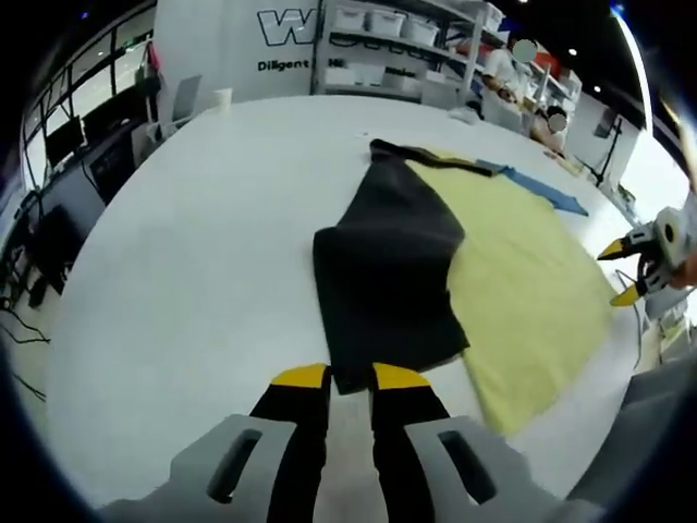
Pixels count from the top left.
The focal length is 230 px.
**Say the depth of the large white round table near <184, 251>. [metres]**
0.168 m

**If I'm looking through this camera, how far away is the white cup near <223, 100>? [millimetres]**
547 mm

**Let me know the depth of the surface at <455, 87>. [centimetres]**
174.3 cm

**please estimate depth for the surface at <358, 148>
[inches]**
13.4 in

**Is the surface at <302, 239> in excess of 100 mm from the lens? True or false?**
True

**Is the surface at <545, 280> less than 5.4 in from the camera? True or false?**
False

